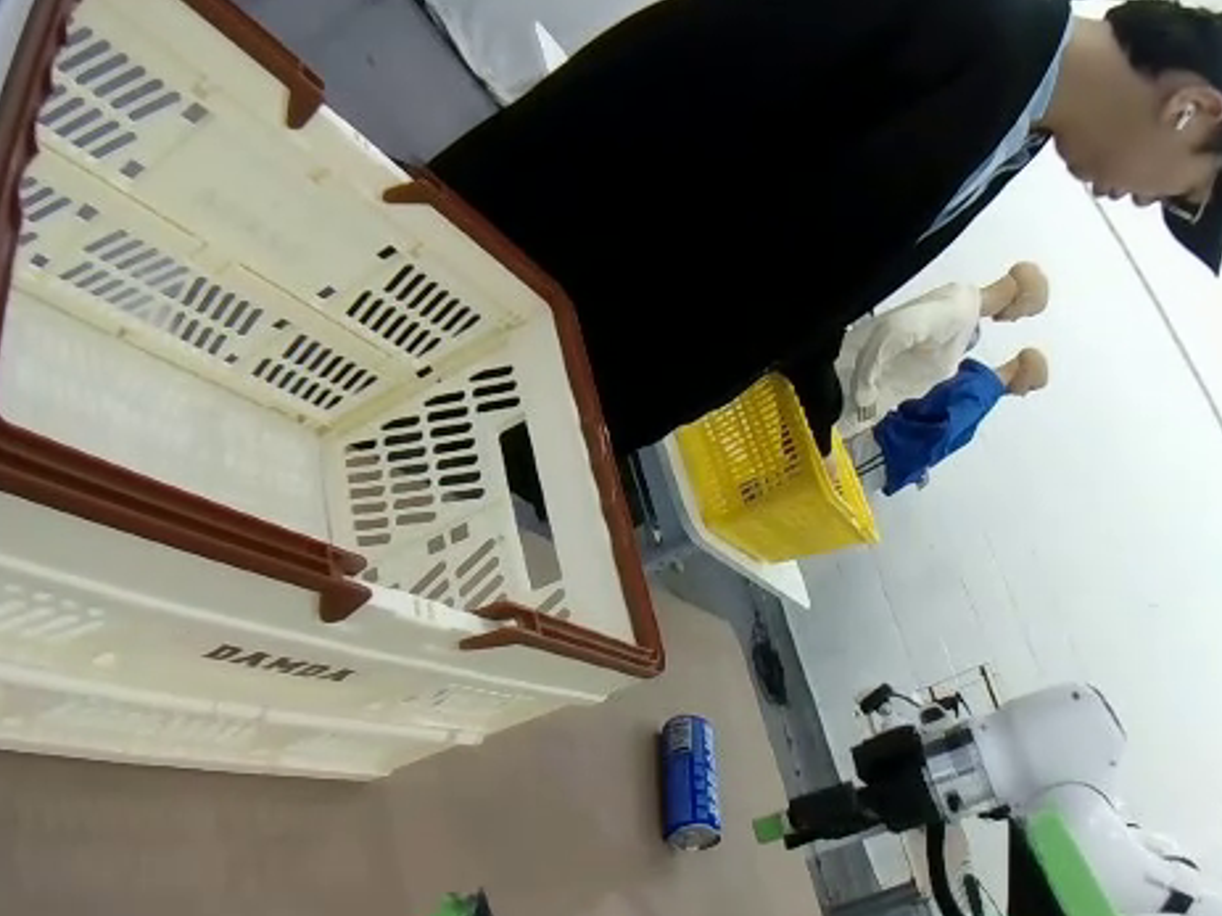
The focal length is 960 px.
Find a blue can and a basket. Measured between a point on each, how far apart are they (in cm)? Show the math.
Blue can: at (690, 737), depth ≈ 94.1 cm
Basket: at (209, 376), depth ≈ 52.1 cm
Difference in the image plane ≈ 40.4 cm
Depth difference = 94.1 − 52.1 = 42.0 cm
Total distance = √(difference in the image plane² + depth difference²) = √(40.4² + 42.0²) = 58.3 cm
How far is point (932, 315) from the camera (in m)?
2.740
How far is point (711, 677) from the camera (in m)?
1.173
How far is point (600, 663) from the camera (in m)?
0.441
